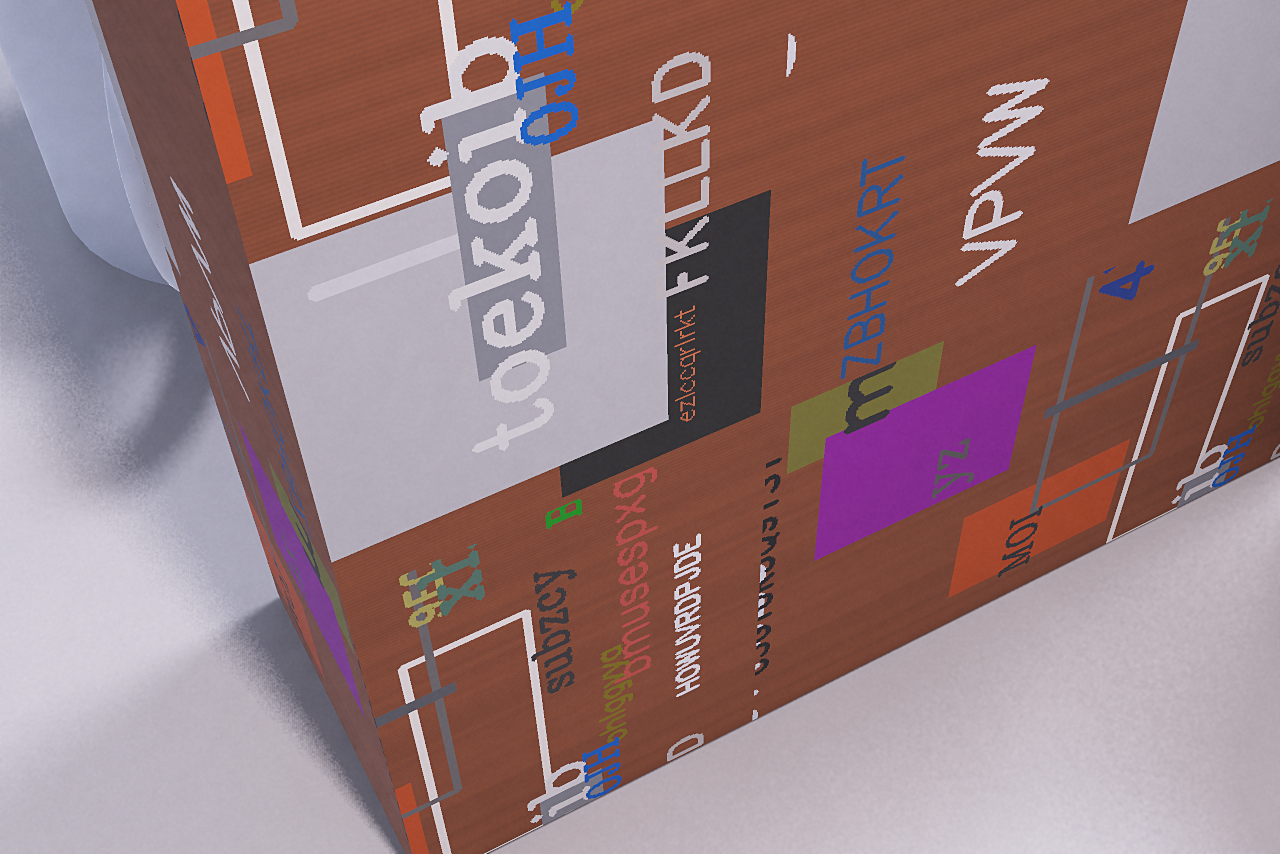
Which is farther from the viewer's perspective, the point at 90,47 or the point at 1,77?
the point at 1,77

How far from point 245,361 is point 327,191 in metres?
0.04

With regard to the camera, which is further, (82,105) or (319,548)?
(82,105)

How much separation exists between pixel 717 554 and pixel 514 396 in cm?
4.6

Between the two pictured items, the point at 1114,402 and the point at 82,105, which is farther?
the point at 82,105

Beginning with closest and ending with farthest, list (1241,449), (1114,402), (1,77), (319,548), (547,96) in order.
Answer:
(547,96) → (319,548) → (1114,402) → (1241,449) → (1,77)

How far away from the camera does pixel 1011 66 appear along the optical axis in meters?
0.16

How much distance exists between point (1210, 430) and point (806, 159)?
0.11 metres

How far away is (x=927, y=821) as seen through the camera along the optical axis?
21.2cm

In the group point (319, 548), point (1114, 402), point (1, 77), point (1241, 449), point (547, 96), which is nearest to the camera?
point (547, 96)

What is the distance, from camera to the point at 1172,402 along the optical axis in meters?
0.22

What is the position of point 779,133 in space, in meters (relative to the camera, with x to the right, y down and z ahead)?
(0.013, -0.027, 0.146)

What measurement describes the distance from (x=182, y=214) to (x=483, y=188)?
40 millimetres

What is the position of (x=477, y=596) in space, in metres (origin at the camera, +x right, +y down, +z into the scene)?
(-0.018, 0.018, 0.171)

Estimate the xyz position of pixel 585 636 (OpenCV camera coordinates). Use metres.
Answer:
(-0.006, 0.025, 0.186)

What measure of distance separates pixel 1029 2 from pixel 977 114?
0.48 inches

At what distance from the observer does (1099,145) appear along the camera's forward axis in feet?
0.57

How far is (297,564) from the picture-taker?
19.0 centimetres

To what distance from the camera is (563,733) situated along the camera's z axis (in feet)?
0.65

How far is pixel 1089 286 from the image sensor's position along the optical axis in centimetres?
19.0

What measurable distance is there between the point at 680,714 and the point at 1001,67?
9.6 cm

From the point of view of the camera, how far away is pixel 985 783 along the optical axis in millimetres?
215

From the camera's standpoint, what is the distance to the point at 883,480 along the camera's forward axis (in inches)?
7.74
